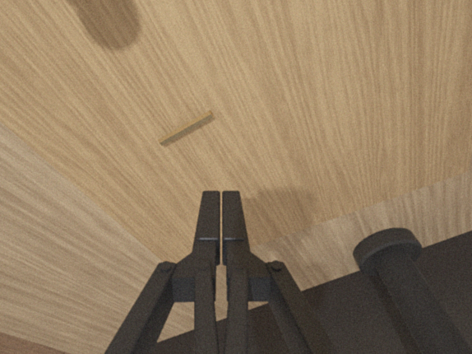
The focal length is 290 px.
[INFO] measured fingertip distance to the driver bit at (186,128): 9.9 centimetres
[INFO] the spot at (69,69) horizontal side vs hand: left
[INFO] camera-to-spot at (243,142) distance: 27.7 centimetres
